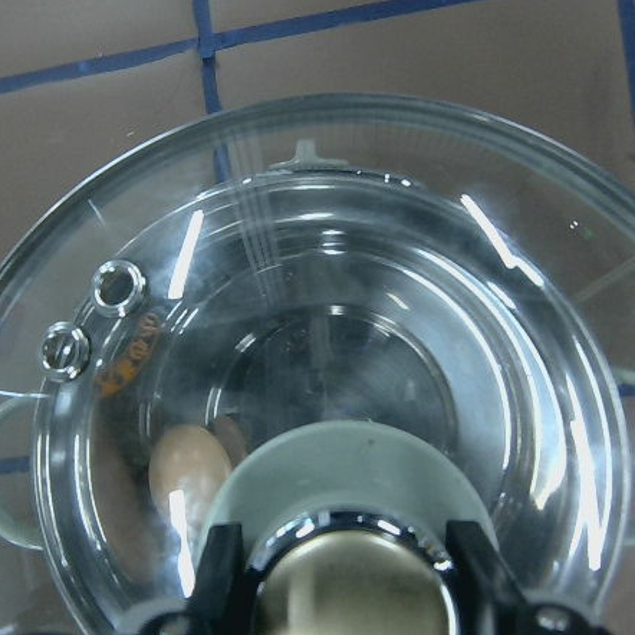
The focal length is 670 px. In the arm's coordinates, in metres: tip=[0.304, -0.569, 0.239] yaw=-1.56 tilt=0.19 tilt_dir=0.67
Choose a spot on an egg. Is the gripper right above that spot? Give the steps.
Egg: at (190, 463)
Where the gripper would land: (342, 559)
Offset right in the image ≈ -0.069 m
Offset up in the image ≈ 0.004 m
Image right, in the arm's axes = (cos(yaw), sin(yaw)) = (cos(-1.56), sin(-1.56)) = (0.011, -1.000)
Image up, in the arm's axes = (-sin(yaw), cos(yaw)) = (1.000, 0.011)
Move = offset right × image right + offset up × image up = -0.069 × (0.011, -1.000) + 0.004 × (1.000, 0.011) = (0.003, 0.069) m
New position = tip + move = (0.304, -0.569) + (0.003, 0.069) = (0.307, -0.500) m
Length of the move = √(0.003² + 0.069²) = 0.069 m
Lined up (within 0.02 m)? 0.069 ≥ 0.02, so no
